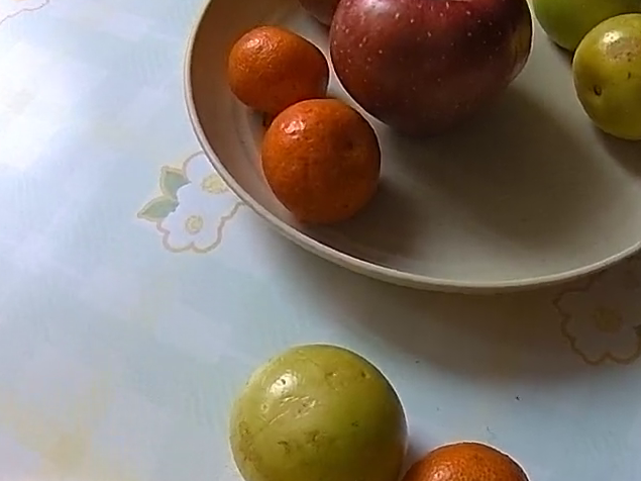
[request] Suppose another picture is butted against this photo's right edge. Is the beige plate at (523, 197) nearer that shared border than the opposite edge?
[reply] Yes.
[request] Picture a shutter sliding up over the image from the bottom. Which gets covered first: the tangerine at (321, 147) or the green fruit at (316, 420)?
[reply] The green fruit.
